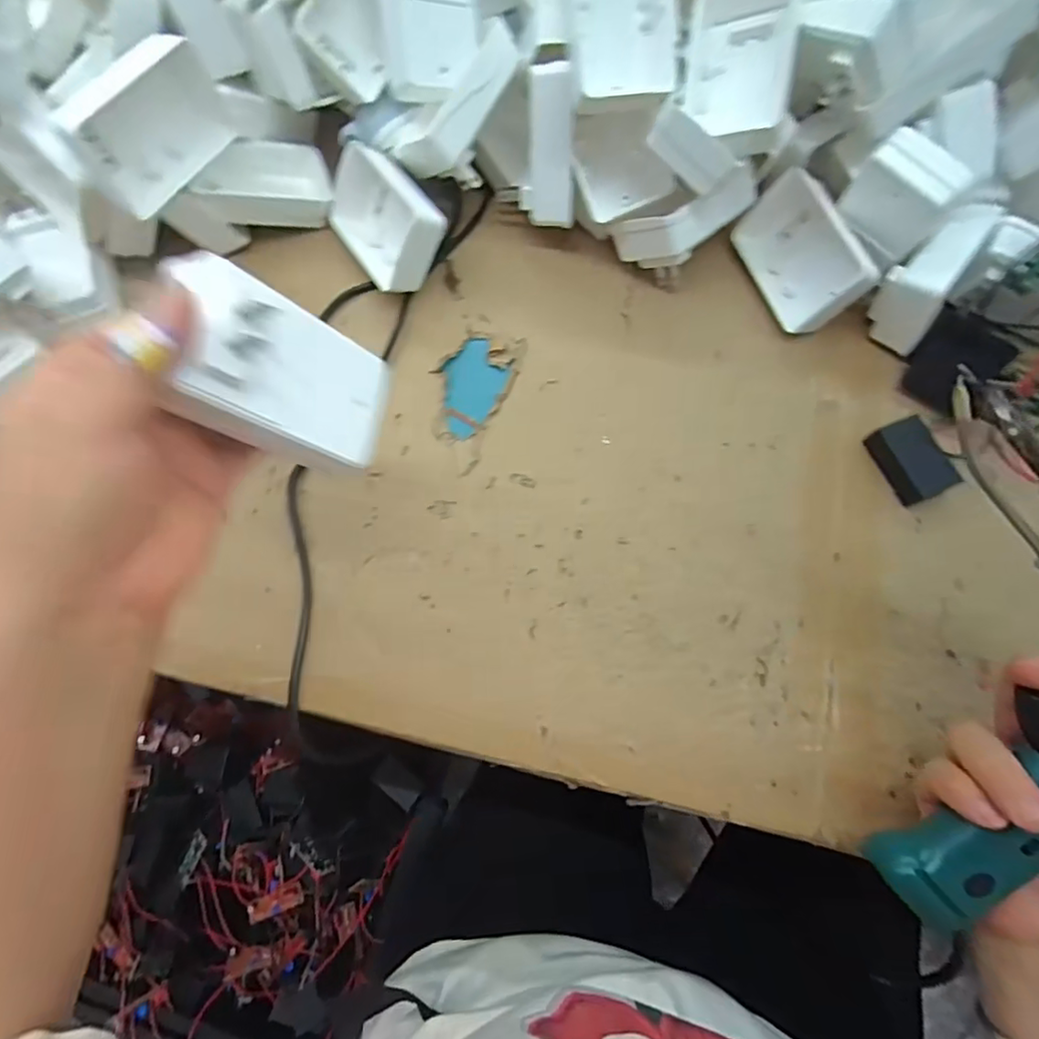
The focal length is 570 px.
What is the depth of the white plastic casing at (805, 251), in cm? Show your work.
Opposite edges: (760, 196), (840, 313)
Real span ≈ 9.2 cm
Span in pixels = √((840 − 760)² + (313 − 196)²) = 142 px
Depth = focal length × real span / span in pixels = 570 × 9.2 / 142 = 36.9 cm
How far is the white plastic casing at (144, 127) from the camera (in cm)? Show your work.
Opposite edges: (87, 176), (211, 78)
Real span ≈ 9.2 cm
Span in pixels = √((211 − 87)² + (176 − 78)²) = 158 px
Depth = focal length × real span / span in pixels = 570 × 9.2 / 158 = 33.2 cm
